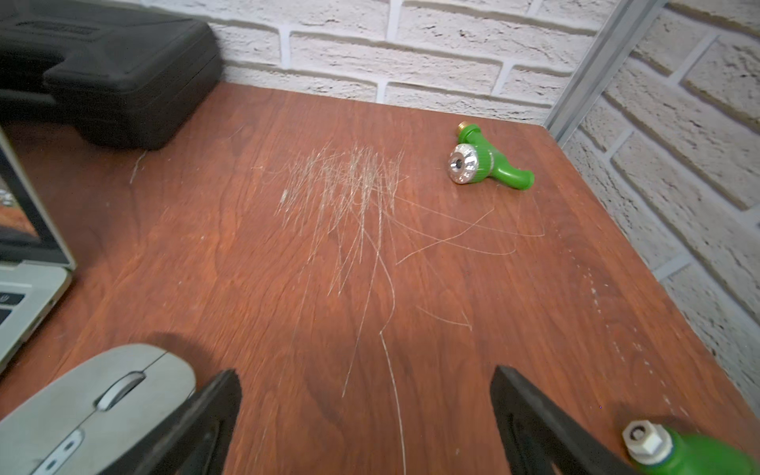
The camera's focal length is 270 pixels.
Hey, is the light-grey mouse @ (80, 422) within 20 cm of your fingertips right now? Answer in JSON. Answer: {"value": true}
